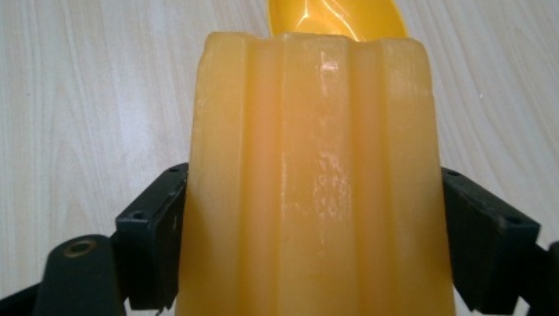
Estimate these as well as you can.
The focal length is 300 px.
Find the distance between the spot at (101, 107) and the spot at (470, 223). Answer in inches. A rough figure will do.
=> 9 inches
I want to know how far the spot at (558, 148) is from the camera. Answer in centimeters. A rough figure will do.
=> 22 centimeters
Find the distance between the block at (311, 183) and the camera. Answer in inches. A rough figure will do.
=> 3 inches
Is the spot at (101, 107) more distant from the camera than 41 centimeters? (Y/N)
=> N
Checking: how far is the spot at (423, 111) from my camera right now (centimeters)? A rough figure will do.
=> 8 centimeters
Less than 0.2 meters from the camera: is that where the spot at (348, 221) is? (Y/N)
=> Y
